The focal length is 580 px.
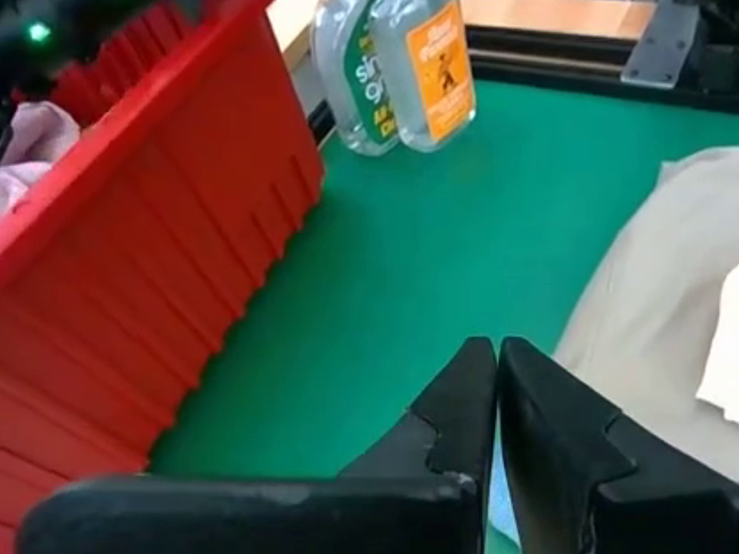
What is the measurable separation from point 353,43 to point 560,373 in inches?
17.69

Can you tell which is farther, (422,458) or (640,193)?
(640,193)

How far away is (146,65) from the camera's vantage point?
21.51 inches

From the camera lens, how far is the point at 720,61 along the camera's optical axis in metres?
0.467

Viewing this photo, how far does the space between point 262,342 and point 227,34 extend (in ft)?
0.750

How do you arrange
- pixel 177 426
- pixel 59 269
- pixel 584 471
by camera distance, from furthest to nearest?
pixel 177 426, pixel 59 269, pixel 584 471

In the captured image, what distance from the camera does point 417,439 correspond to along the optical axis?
6.8 cm

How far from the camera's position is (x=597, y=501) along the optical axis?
0.055m

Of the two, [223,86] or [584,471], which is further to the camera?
[223,86]

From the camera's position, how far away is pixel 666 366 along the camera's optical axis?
29.3cm

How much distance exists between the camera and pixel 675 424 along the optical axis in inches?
10.84

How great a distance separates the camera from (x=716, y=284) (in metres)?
0.309

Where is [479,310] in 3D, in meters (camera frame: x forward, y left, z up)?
(0.436, -0.085, -0.026)

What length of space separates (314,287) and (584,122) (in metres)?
0.298

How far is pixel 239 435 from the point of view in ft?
1.393

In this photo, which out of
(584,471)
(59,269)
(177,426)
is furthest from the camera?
(177,426)

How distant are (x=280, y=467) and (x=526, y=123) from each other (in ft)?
1.250

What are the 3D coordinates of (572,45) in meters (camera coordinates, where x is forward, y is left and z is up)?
(0.583, -0.214, 0.244)

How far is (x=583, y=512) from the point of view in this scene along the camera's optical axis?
2.34 inches

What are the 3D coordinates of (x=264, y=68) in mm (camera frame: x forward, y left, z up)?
(425, 75, 151)

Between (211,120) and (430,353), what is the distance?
22.2 centimetres

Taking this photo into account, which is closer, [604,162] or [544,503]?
[544,503]

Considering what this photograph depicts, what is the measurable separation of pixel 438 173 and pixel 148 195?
27.1 centimetres
